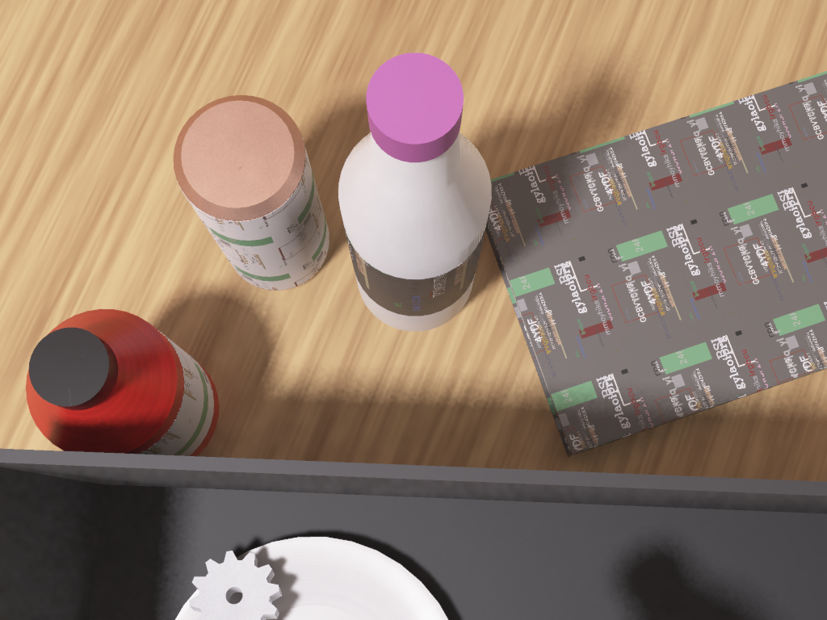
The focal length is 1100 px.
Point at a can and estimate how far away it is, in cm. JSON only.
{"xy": [253, 190], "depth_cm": 43.4}
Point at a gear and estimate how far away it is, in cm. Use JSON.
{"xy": [233, 583], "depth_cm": 50.0}
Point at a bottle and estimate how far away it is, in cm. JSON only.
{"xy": [119, 388], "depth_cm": 42.8}
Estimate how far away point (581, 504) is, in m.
0.538
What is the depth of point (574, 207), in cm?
55.3
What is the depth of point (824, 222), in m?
0.551
